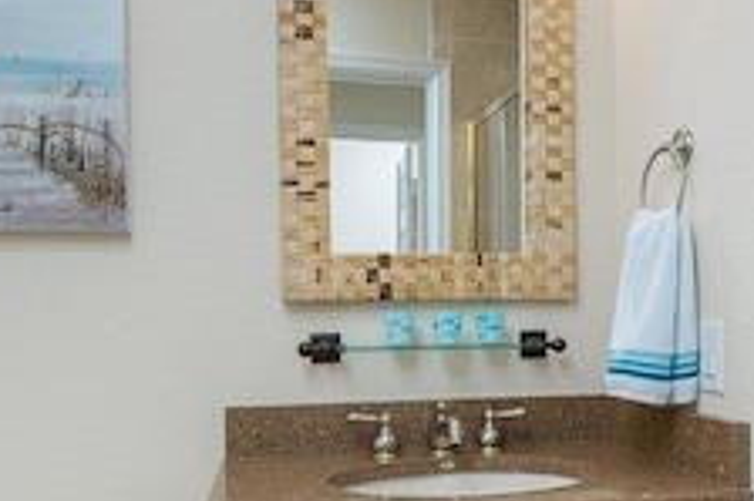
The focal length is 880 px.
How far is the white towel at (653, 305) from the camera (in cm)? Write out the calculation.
Edge pixels: (653, 208), (653, 405)
True span ≈ 36.2 cm
Span in the image = 405 - 208 = 197 px
Distance from the camera = focal length · true span / span in the image = 880 · 36.2 / 197 = 161.7 cm
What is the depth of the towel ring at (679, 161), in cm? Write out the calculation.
Edge pixels: (688, 128), (675, 204)
True span ≈ 14.8 cm
Span in the image = √((688 - 675)² + (204 - 128)²) = 77 px
Distance from the camera = focal length · true span / span in the image = 880 · 14.8 / 77 = 169.1 cm
